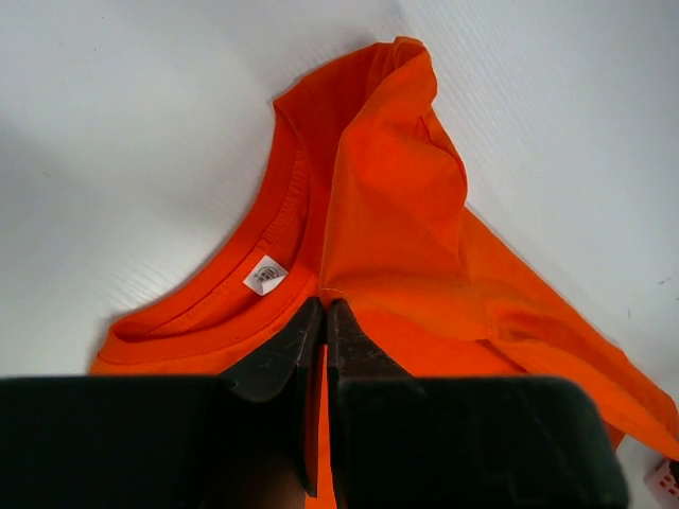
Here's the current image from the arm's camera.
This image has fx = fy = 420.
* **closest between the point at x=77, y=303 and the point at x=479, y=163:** The point at x=77, y=303
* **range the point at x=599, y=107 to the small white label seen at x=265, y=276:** 12.1 inches
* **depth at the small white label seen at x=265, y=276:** 11.5 inches
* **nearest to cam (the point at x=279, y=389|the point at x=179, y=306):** The point at x=279, y=389
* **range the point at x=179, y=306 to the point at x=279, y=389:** 9.0 inches
